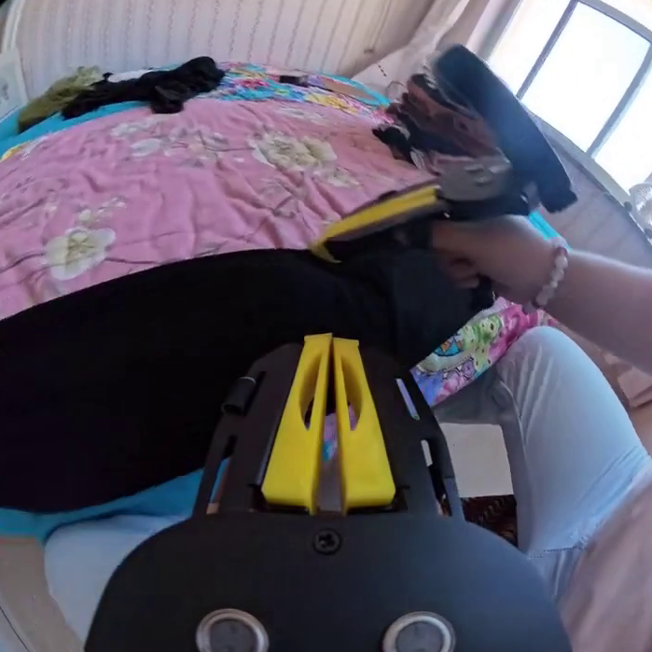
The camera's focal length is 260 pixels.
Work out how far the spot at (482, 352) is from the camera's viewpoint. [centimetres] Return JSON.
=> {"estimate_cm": 37.0}
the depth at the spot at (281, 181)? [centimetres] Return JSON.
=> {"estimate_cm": 36.9}
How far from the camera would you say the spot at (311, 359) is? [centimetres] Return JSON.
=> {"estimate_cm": 10.6}
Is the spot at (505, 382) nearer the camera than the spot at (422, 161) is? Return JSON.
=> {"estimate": true}
